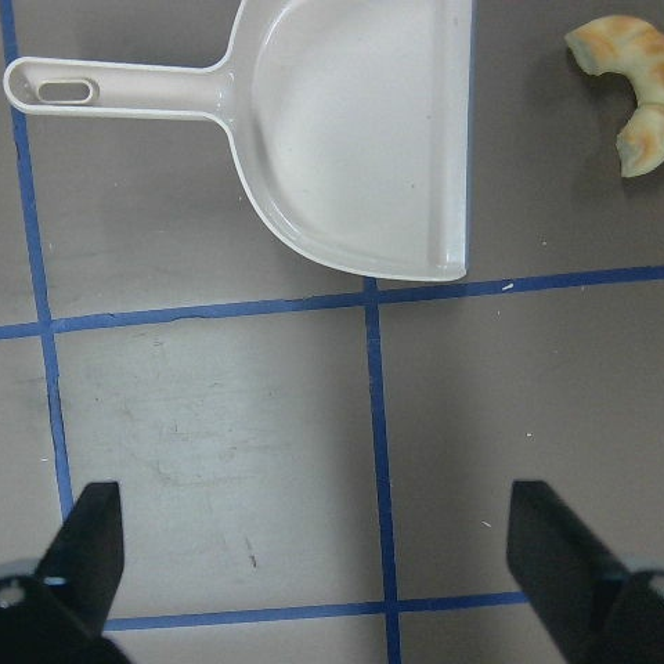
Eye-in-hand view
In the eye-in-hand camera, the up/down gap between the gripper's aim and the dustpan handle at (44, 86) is thirteen centimetres up.
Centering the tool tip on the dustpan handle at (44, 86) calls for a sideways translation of fifteen centimetres left.
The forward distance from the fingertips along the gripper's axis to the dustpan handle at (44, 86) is twenty-four centimetres.
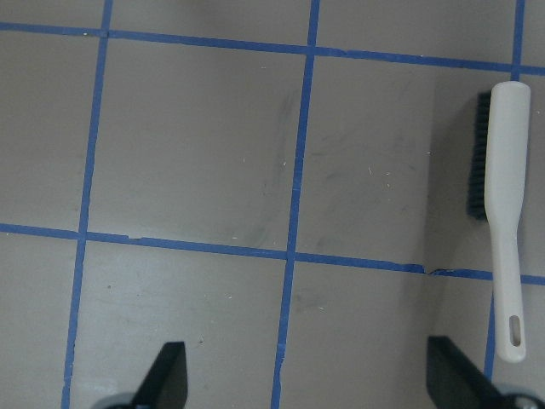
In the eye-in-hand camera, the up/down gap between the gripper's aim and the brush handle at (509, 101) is fourteen centimetres up.
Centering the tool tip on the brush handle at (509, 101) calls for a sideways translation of twenty-two centimetres right.
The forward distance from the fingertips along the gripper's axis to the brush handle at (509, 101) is twenty-six centimetres.
